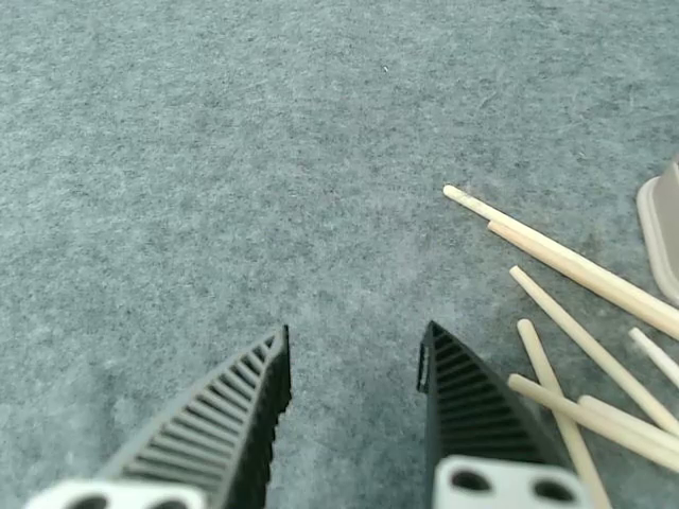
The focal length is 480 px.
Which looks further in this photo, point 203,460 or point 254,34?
point 254,34

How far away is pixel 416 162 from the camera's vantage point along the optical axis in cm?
21.9

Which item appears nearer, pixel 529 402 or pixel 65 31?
pixel 529 402

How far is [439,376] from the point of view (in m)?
0.113

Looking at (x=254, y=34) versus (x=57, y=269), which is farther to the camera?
(x=254, y=34)

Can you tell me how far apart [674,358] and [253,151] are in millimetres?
191

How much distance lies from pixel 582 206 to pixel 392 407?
11.6cm

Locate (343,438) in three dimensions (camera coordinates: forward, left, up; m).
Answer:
(0.164, -0.002, -0.059)

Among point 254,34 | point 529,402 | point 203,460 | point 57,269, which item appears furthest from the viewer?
point 254,34

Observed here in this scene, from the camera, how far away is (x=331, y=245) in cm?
20.1

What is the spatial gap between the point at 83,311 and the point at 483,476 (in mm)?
174

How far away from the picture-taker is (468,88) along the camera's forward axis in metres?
0.240

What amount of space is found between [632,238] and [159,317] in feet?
0.623

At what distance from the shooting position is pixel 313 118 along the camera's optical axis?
0.780 ft

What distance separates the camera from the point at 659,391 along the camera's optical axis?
6.38 inches

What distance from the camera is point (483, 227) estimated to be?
7.83 inches

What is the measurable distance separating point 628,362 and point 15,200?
0.885 ft

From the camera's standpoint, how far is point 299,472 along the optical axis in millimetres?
161

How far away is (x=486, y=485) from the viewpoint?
0.252ft

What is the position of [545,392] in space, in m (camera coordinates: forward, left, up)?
(0.161, -0.069, -0.042)

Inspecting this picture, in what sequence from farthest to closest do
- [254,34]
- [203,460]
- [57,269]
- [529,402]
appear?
[254,34] → [57,269] → [529,402] → [203,460]

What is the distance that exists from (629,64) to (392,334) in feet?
0.611

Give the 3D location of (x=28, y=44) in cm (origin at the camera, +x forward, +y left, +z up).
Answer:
(29.0, 18.8, 13.5)
